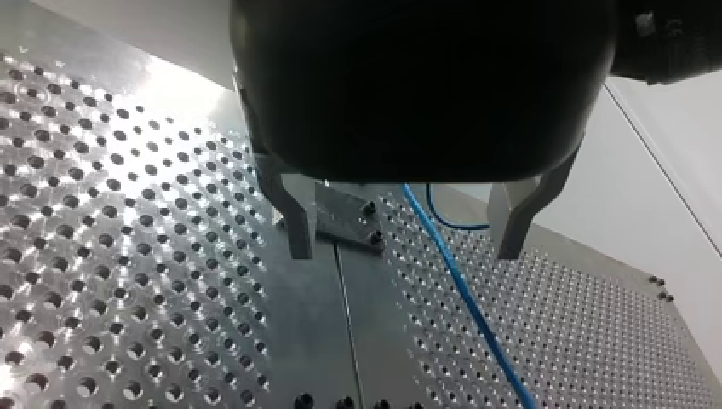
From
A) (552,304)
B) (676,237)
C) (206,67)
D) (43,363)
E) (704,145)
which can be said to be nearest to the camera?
(43,363)

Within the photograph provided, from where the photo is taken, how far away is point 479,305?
1.575ft

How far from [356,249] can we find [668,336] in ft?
1.923

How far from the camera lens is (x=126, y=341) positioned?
0.256 m

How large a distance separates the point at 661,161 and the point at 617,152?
15.0 centimetres

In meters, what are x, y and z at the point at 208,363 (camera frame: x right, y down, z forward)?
(-0.085, 0.077, 0.279)

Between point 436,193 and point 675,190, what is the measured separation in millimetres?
1107

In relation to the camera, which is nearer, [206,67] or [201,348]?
[201,348]

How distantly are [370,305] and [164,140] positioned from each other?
0.605 feet

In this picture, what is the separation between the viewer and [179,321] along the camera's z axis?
28.3cm

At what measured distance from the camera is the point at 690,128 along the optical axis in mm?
1478

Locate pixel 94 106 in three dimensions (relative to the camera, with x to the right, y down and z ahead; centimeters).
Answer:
(-17.0, -7.1, 32.5)

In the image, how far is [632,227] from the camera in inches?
51.93

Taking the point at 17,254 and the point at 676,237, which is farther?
the point at 676,237

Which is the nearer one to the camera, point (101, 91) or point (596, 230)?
point (101, 91)

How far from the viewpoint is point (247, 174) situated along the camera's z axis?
14.93 inches

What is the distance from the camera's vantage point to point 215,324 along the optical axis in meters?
0.294

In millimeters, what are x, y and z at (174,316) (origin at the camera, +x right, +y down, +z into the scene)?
(-104, 52, 282)

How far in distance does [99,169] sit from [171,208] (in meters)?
0.045

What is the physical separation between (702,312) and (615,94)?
0.753 m

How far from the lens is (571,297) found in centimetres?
62.0

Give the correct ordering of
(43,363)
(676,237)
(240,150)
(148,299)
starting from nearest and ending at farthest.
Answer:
(43,363), (148,299), (240,150), (676,237)

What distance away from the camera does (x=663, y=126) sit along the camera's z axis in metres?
1.548
